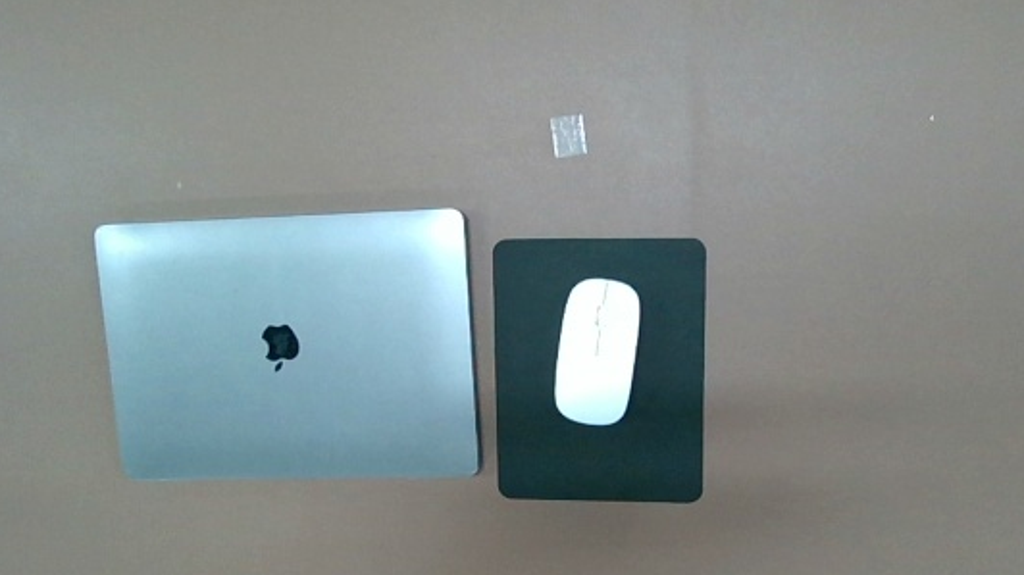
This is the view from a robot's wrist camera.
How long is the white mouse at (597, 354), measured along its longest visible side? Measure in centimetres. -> Maybe 11.3 centimetres.
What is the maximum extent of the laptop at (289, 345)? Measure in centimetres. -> close to 30.5 centimetres
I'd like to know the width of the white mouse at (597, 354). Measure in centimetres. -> About 5.9 centimetres across.
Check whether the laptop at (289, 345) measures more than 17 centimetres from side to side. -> Yep
